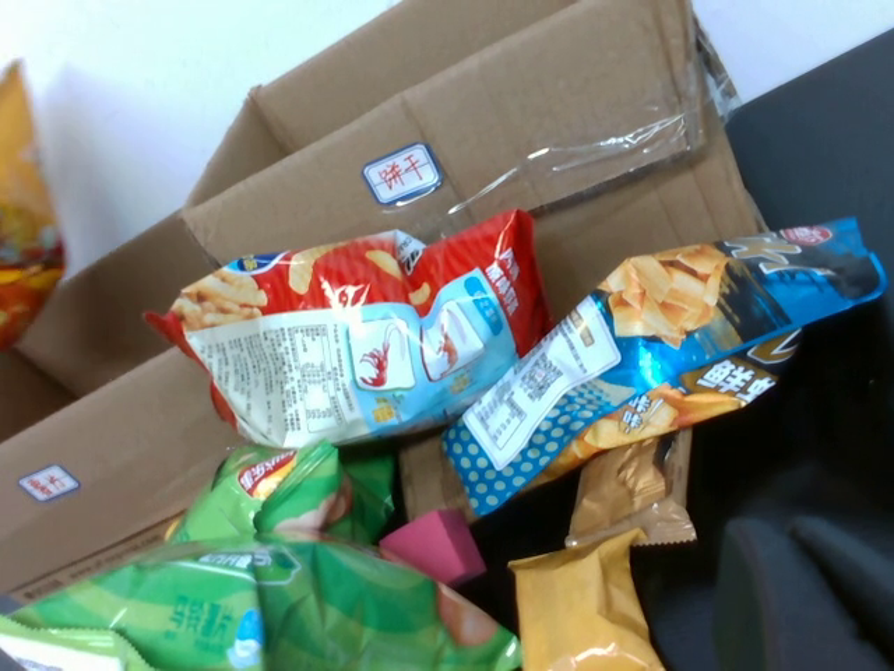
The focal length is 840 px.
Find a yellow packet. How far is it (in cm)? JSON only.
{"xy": [581, 621], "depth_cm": 37.1}
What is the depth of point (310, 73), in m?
0.585
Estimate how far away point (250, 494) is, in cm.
40.5
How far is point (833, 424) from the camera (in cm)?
37.5
